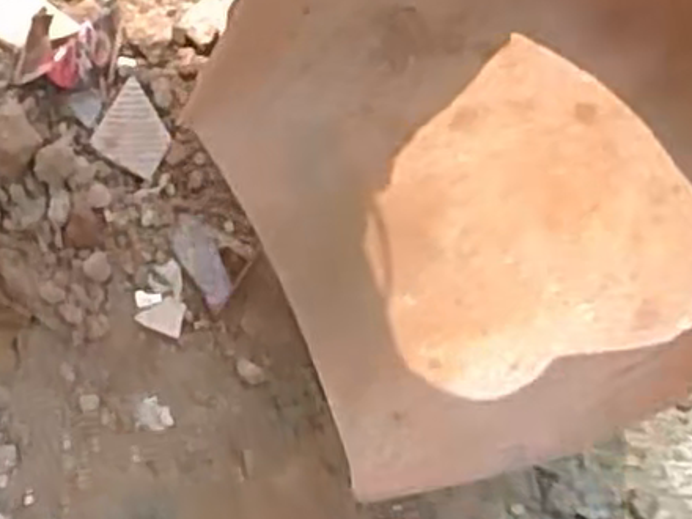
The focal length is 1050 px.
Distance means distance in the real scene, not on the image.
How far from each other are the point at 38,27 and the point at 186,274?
0.26m

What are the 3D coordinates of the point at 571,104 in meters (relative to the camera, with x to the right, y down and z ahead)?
(0.146, -0.106, 0.765)

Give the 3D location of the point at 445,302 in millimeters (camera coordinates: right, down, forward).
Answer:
(64, 29, 760)

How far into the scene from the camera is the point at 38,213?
2.891 feet

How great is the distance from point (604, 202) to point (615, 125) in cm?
5.4

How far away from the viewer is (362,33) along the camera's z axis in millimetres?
826

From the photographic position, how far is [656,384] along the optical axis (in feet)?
1.99

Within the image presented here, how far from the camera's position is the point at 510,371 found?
2.321 ft

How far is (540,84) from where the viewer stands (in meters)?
0.78

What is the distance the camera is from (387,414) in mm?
736

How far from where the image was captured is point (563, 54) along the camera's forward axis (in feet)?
2.58

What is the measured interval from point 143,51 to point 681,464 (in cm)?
59.0

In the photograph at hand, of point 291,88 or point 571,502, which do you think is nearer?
point 291,88

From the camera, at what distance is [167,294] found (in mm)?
922

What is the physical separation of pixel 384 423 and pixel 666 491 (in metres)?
0.36

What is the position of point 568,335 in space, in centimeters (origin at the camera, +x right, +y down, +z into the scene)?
(13.0, 4.6, 70.0)

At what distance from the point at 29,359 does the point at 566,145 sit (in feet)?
1.54

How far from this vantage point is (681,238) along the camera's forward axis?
2.262 ft

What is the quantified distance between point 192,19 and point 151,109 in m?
0.10
